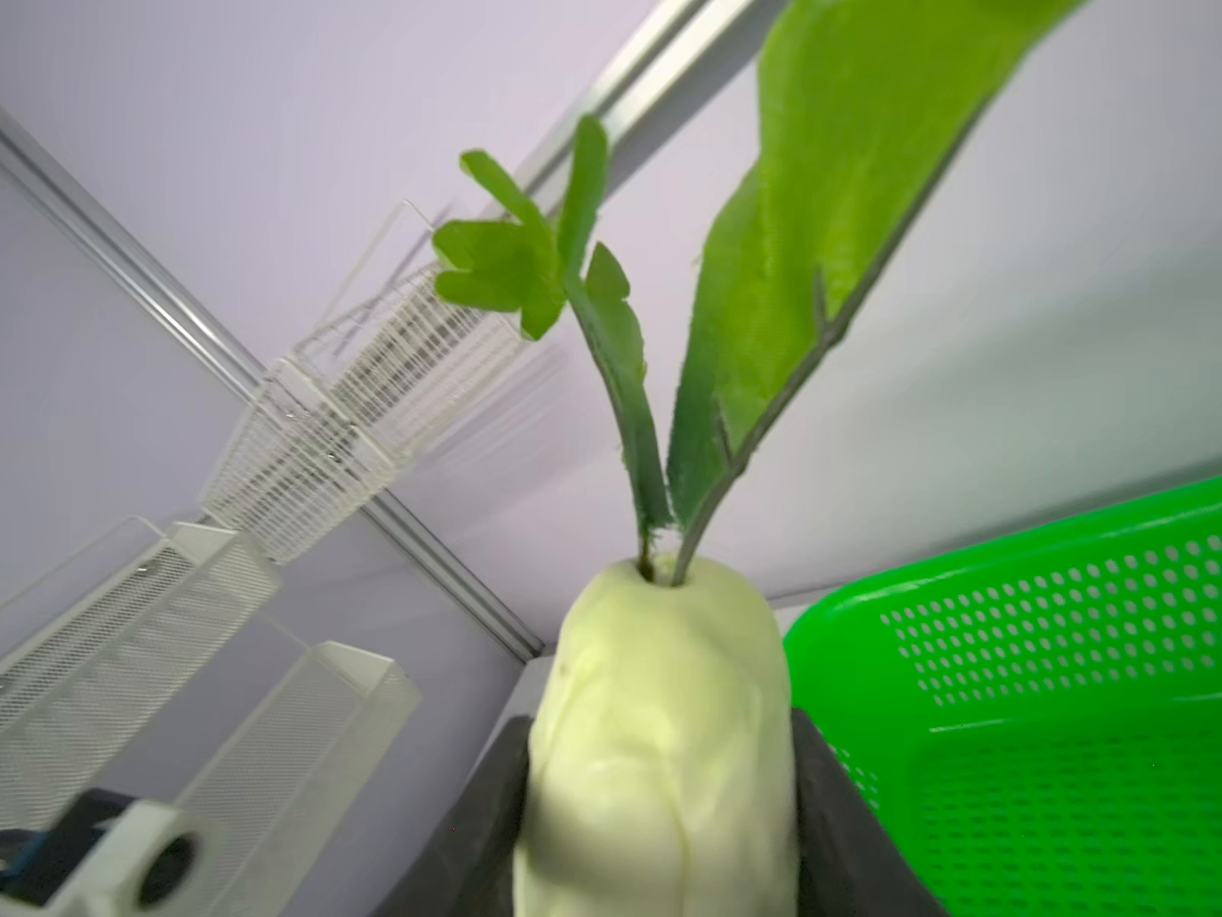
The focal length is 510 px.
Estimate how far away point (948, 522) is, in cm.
39.4
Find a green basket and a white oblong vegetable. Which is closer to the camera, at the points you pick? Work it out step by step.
Green basket: at (1100, 701), depth: about 27.1 cm
White oblong vegetable: at (662, 788), depth: about 6.5 cm
Depths: 6.5 < 27.1
Closer: white oblong vegetable
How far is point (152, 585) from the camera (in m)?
0.485
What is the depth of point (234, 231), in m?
0.488
